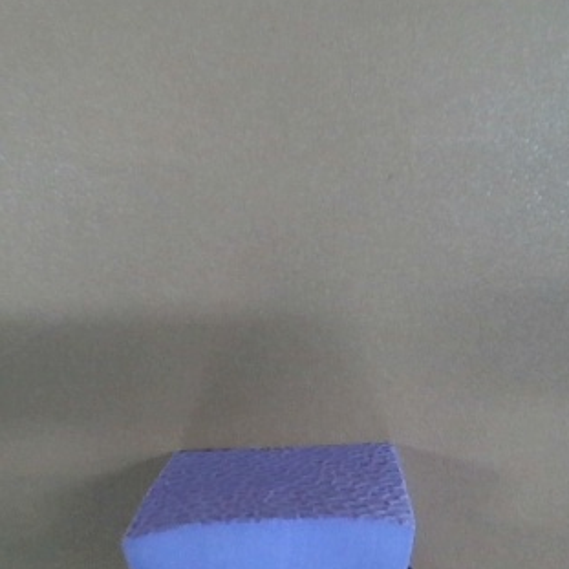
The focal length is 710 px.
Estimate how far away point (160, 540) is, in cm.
14.0
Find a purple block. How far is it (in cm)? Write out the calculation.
Pixel: (295, 526)
Edge pixels: (126, 532), (415, 522)
Size in the image = √((415 - 126)² + (532 - 522)²) = 289 px
True size ≈ 5.8 cm
Depth = focal length × true size / size in the image = 710 × 5.8 / 289 = 14.2 cm
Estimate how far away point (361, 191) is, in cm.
18.8
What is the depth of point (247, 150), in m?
0.188
